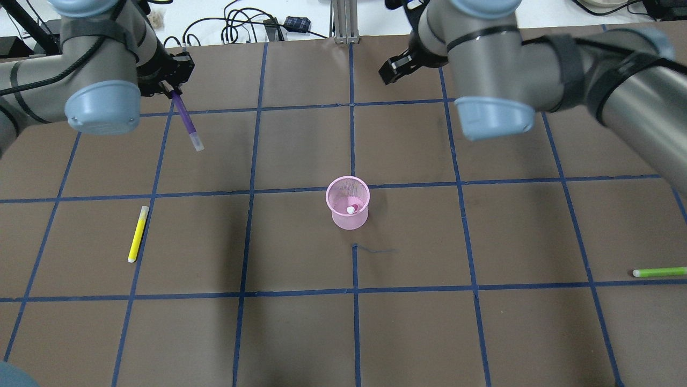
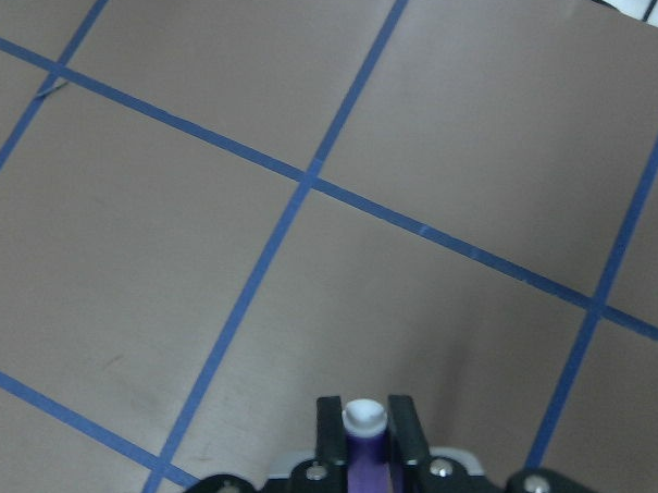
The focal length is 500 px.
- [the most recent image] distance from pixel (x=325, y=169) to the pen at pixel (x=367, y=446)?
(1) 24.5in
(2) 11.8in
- 2
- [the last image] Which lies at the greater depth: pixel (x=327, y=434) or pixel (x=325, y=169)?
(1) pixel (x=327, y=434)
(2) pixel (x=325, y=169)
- 2
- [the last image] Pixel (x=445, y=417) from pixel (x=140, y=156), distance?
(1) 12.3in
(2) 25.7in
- 1
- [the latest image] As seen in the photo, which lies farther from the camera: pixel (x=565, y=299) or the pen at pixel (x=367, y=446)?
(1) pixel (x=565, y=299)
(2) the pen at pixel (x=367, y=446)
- 1
